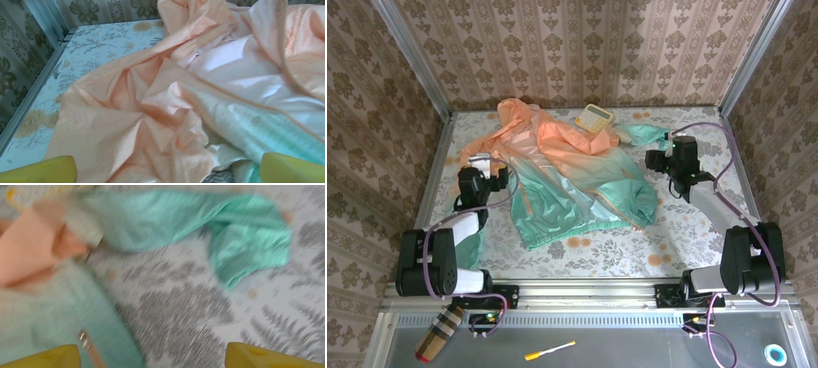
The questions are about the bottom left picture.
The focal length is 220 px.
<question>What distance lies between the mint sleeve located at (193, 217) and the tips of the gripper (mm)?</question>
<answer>207 millimeters</answer>
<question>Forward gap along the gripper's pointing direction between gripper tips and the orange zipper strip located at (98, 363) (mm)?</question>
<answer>100 millimeters</answer>
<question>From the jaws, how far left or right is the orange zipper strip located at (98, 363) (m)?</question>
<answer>left 0.057 meters</answer>
